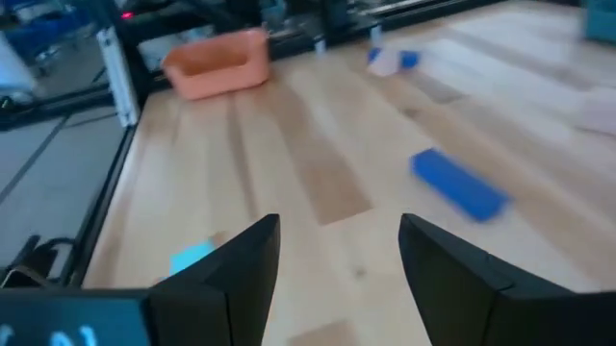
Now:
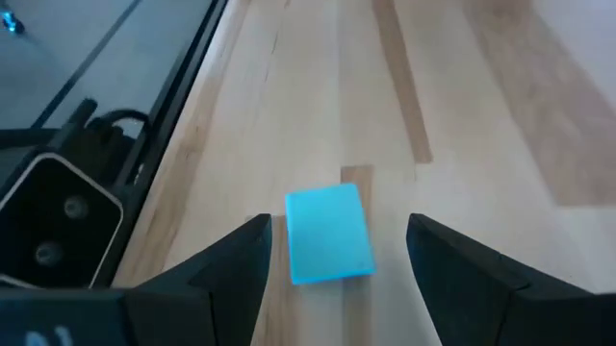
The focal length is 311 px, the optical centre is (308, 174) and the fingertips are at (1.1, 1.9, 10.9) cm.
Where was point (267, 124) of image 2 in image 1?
[164, 220]
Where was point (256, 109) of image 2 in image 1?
[157, 211]
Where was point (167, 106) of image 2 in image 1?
[91, 226]
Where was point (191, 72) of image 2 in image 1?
[107, 197]
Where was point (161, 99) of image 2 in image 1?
[85, 223]
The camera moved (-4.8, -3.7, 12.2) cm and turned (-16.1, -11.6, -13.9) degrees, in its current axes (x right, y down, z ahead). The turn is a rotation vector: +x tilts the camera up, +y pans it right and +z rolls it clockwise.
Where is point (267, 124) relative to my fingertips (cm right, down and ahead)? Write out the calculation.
Same point in image 1: (164, 220)
Lens distortion: small
With the camera's turn undone = (164, 220) rotated by (16.1, 11.6, 13.9) degrees = (237, 106)
Shift in x = 237 - 267 = -30 px
Pixels from centre = 237 - 308 = -71 px
Depth = (focal length * move right - pixels from centre * move ahead) / shift = (311 * (-4.8) - (-71) * 12.2) / (-30) = (-1492.8 - (-866.2)) / (-30) = -626.6 / (-30) = 20.9 cm
Right of the camera = (x - centre x) * depth / focal length = (267 - 308) * 20.9 / 311 = -2.8 cm
Down from the camera = (y - centre y) * depth / focal length = (124 - 174) * 20.9 / 311 = -3.4 cm
Offset = (right, down, depth) - fingertips = (-2.8, -3.4, 20.9) - (1.1, 1.9, 10.9) = (-3.9, -5.3, 10.0) cm
Between the fingers? no
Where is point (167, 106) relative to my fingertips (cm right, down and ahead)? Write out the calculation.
Same point in image 1: (91, 226)
Lens distortion: small, but the point shifts too little to triangulate reliably
Depth ≈ 22.7 cm
Right of the camera = (x - centre x) * depth / focal length = (167 - 308) * 22.7 / 311 = -10.3 cm
Down from the camera = (y - centre y) * depth / focal length = (106 - 174) * 22.7 / 311 = -5.0 cm
Offset = (right, down, depth) - fingertips = (-10.3, -5.0, 22.7) - (1.1, 1.9, 10.9) = (-11.4, -6.9, 11.8) cm
Between the fingers? no
